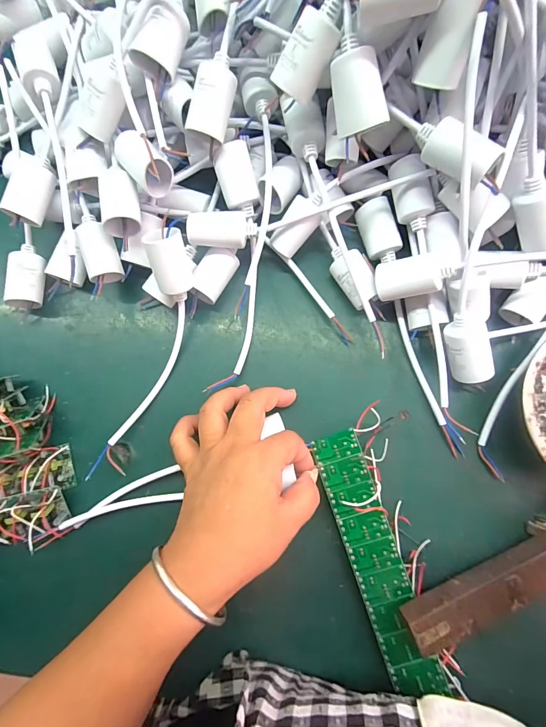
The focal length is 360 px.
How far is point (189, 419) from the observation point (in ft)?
0.90

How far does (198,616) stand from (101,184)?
0.994ft

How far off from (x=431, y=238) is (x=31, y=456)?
1.186ft

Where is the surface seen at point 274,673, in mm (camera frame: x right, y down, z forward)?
(1, 200, 232)

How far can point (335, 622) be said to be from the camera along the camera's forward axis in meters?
0.27

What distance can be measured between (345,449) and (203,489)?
111mm

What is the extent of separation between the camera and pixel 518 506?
0.27 meters

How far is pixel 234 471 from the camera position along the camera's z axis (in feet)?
0.75

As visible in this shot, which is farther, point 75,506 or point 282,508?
point 75,506

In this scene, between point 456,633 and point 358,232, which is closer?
point 456,633

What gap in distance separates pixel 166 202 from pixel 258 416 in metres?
0.20

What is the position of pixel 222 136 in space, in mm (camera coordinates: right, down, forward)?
(-37, -167, 265)

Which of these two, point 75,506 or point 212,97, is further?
point 75,506

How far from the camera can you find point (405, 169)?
275 millimetres

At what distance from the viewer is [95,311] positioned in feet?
1.05

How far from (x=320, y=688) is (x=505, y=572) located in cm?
14.3

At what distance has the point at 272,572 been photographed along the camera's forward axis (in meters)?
0.28

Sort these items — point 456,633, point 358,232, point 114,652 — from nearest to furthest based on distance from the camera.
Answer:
point 114,652, point 456,633, point 358,232

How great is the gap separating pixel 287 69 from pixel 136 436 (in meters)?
0.29

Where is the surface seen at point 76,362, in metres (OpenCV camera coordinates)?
(-0.172, -0.001, 0.316)

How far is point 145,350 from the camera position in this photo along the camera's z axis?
312 millimetres

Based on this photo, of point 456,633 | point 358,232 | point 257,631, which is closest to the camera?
point 456,633

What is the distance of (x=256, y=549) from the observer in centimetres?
21.4
